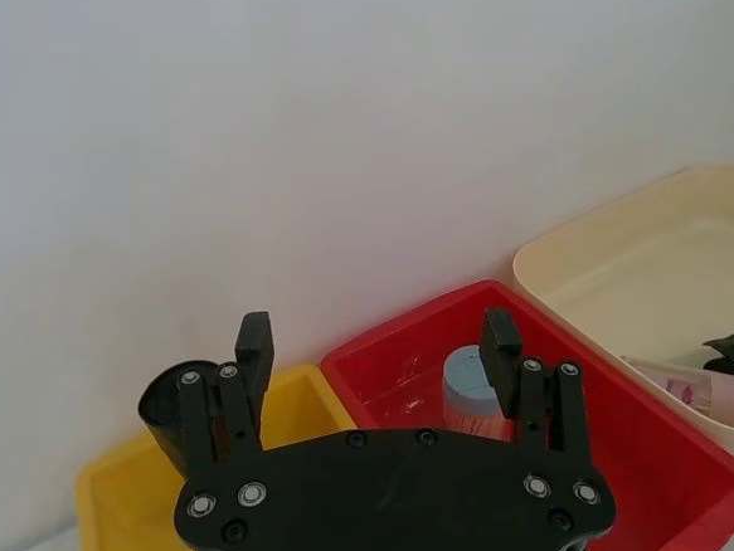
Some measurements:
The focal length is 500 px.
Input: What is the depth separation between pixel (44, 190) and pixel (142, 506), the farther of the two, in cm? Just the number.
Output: 11.1
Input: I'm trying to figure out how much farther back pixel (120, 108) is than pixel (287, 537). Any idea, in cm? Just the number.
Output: 17.2
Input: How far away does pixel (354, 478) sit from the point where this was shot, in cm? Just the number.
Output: 10.3
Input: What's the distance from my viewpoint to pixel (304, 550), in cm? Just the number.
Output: 8.7
